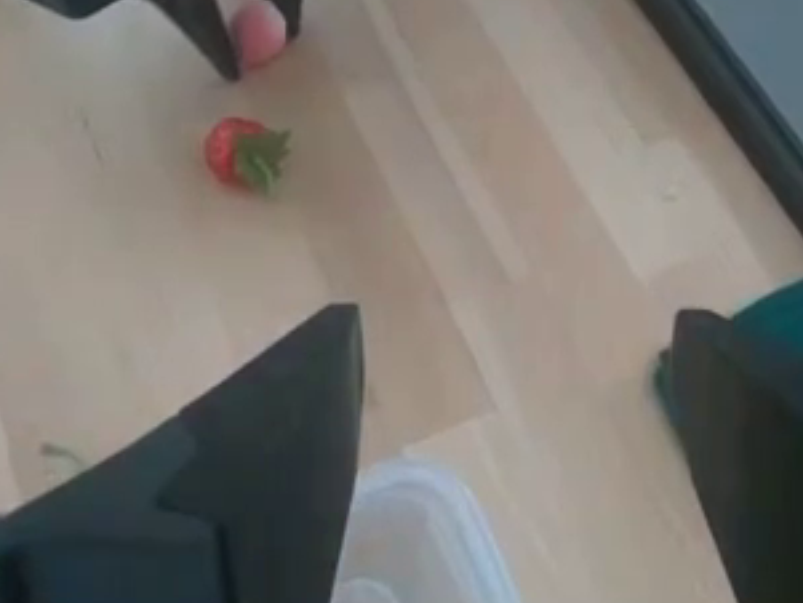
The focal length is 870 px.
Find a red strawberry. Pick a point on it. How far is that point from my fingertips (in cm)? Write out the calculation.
Where the fingertips would meet: at (517, 368), depth ≈ 10.9 cm
Red strawberry: at (241, 145), depth ≈ 38.7 cm
Forward = object depth − fingertip depth = 38.7 − 10.9 = 27.8 cm
Right of the fingertips ≈ -9.6 cm
Down from the fingertips ≈ -5.2 cm
Straight-line distance = √(forward² + right² + down²) = √(27.8² + (-9.6)² + (-5.2)²) = 29.9 cm
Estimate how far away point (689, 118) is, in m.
0.477
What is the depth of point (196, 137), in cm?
41.7
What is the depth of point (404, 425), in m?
0.361
